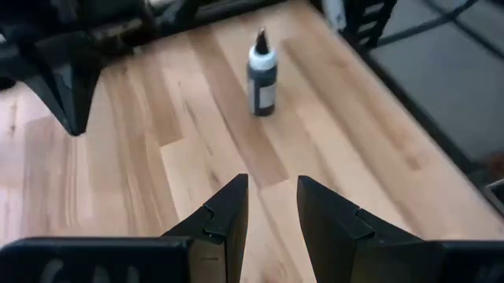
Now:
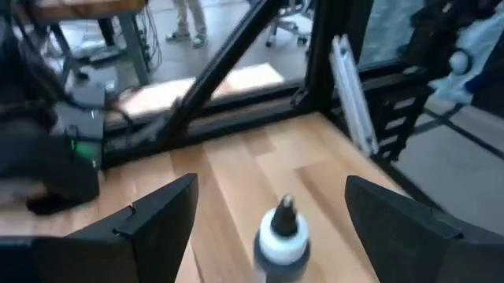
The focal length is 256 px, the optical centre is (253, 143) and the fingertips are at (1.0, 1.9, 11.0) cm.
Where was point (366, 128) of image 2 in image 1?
[337, 6]
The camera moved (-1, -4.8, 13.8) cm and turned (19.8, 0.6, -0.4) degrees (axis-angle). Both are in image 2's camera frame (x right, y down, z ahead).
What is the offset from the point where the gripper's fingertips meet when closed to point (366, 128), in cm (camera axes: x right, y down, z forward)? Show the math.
In image 1: (337, 6)
Lens distortion: small
Without the rotation = (337, 6) rotated by (-19.8, -0.6, 0.4) degrees = (326, 106)
Parallax in x = 326 - 366 = -40 px
Pixels from centre = 326 - 253 = 73 px
Depth = (focal length × move right - pixels from centre × move ahead) / parallax = (256 × (-1) - 73 × 13.8) / (-40) = (-256 - 1007.4) / (-40) = -1263.4 / (-40) = 31.6 cm
Right of the camera = (x - centre x) × depth / focal length = (366 - 253) × 31.6 / 256 = 13.9 cm
Down from the camera = (y - centre y) × depth / focal length = (128 - 143) × 31.6 / 256 = -1.9 cm
From the fingertips = (right, down, depth) - fingertips = (13.9, -1.9, 31.6) - (1.0, 1.9, 11.0) = (12.9, -3.8, 20.6) cm
Between the fingers? no
